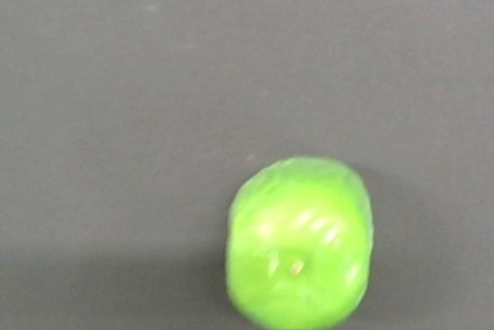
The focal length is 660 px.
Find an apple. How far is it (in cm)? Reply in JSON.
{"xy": [298, 245], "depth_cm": 25.1}
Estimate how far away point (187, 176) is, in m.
0.322
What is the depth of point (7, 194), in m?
0.324
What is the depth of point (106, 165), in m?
0.322
